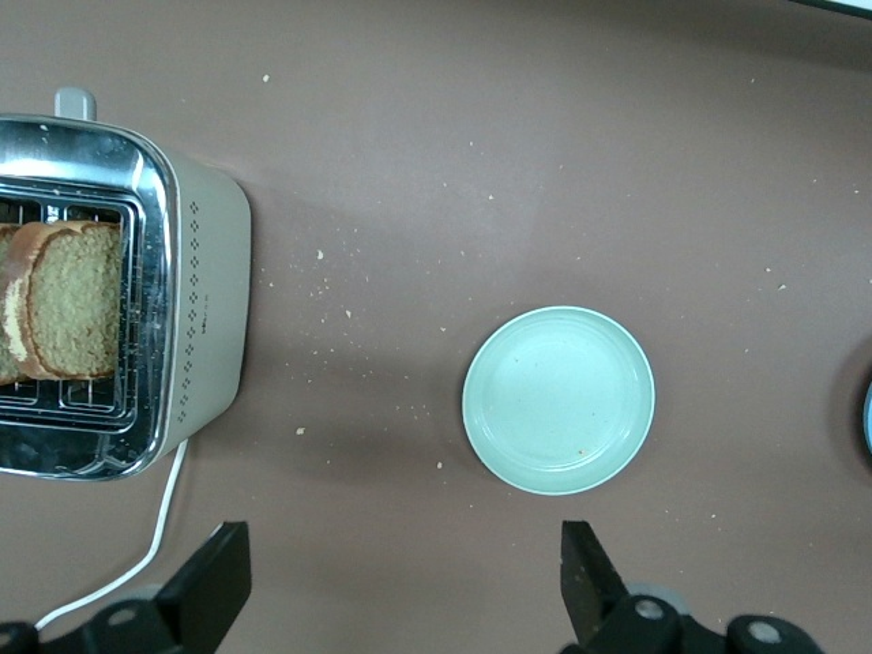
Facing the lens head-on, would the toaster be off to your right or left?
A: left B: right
B
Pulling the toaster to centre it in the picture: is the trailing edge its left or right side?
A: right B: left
B
